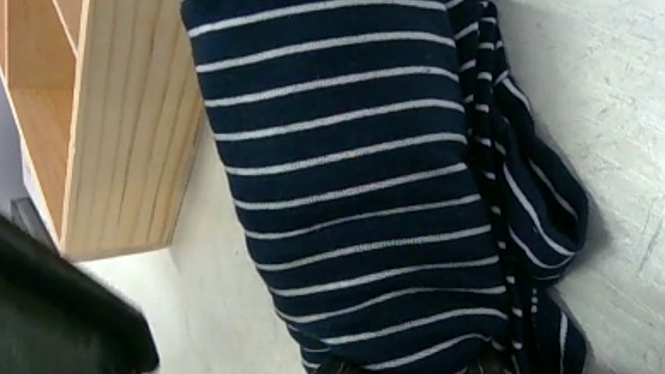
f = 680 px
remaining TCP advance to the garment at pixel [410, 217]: 1.0 centimeters
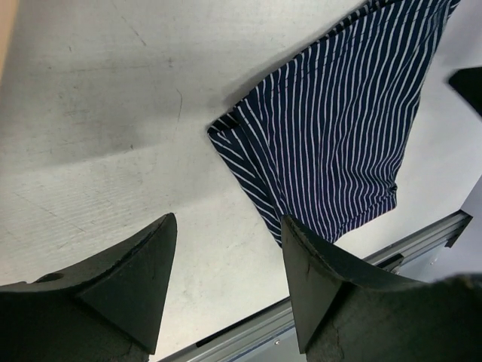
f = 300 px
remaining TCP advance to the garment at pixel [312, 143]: 10.1 centimeters
